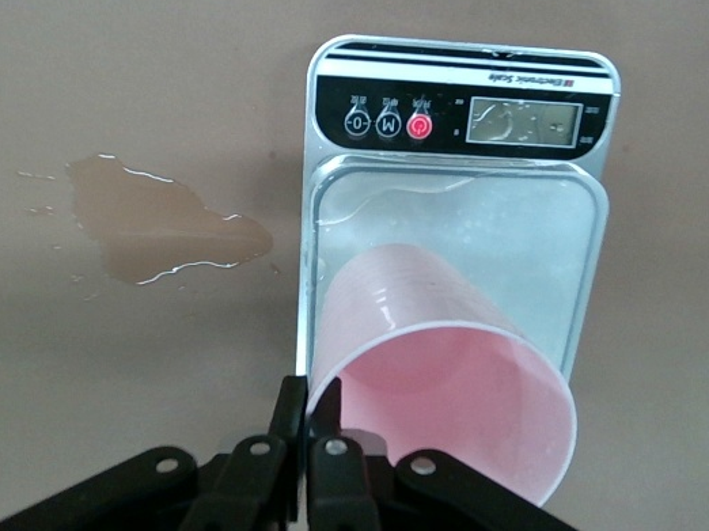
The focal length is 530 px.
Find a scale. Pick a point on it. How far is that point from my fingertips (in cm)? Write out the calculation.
Where the fingertips would meet: pixel (310, 410), depth ≈ 16.4 cm
Scale: pixel (458, 150), depth ≈ 24.7 cm
Ahead = object depth − fingertip depth = 24.7 − 16.4 = 8.3 cm
Right of the fingertips ≈ 6.4 cm
Down from the fingertips ≈ -9.1 cm
Straight-line distance = √(ahead² + right² + down²) = √(8.3² + 6.4² + (-9.1)²) = 13.9 cm
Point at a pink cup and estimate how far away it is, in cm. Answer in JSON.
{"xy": [438, 374], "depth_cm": 20.6}
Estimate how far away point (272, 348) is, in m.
0.302
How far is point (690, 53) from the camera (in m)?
0.262
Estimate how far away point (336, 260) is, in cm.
24.9
